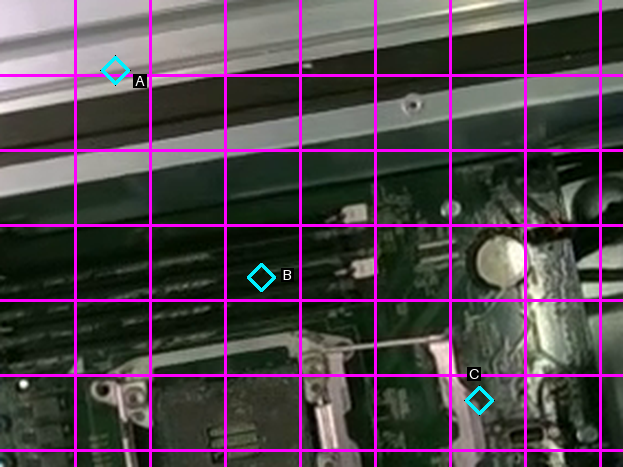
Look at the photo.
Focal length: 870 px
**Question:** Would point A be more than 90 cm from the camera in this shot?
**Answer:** No

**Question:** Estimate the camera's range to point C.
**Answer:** Around 34.3 cm

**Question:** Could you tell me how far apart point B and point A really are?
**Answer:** Around 11.0 cm

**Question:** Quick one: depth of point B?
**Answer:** Around 33.8 cm

